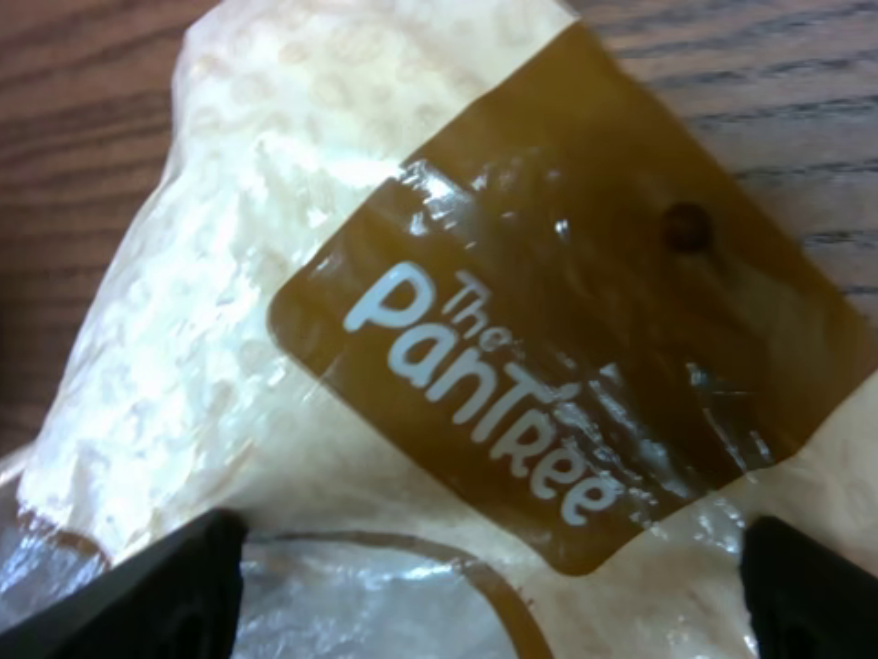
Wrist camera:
**Does the hand's line of travel pass the snack packet at a distance of 0.66 inches or less?**
Nope

**From where this photo was taken, how far away is the snack packet in inches?**
3.6 inches

